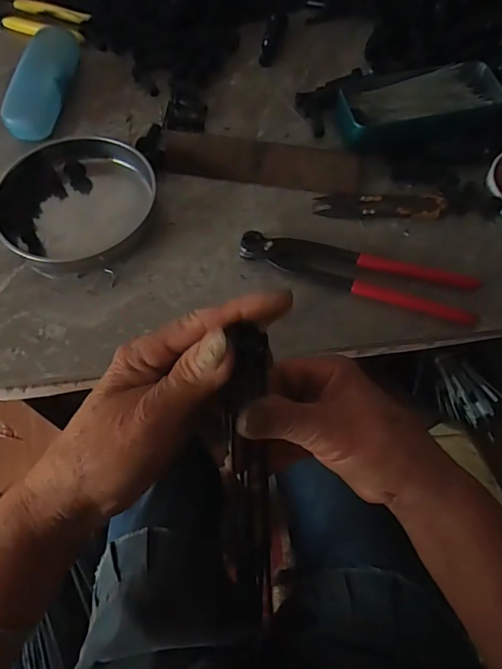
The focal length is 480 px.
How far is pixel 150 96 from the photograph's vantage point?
0.52 metres

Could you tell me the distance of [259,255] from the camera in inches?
16.32

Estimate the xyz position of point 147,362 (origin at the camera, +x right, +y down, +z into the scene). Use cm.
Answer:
(-5.2, 1.4, 24.0)

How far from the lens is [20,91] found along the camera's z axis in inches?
19.18

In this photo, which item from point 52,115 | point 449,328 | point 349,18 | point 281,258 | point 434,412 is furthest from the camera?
point 434,412

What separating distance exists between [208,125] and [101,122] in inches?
4.48

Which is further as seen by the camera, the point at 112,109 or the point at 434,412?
the point at 434,412

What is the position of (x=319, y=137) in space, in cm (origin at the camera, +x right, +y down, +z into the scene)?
(7.0, -20.3, 49.5)

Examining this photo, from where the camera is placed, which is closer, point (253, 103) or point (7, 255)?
point (7, 255)

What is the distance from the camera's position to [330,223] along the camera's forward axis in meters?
0.44

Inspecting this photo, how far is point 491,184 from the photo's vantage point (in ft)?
1.46

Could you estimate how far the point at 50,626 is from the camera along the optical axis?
0.90 m

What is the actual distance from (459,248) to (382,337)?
118 mm

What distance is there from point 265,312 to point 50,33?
19.57 inches

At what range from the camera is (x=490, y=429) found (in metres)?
1.14

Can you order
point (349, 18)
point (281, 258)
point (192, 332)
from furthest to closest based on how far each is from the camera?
point (349, 18), point (281, 258), point (192, 332)

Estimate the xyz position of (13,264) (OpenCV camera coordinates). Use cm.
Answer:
(-21.1, -6.2, 42.6)

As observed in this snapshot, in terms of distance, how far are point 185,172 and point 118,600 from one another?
42.1 centimetres

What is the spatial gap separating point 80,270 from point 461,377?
1009 millimetres

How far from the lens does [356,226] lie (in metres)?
0.44

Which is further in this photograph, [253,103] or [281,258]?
[253,103]

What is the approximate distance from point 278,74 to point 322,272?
0.27 m

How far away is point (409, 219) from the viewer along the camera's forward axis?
1.442 ft
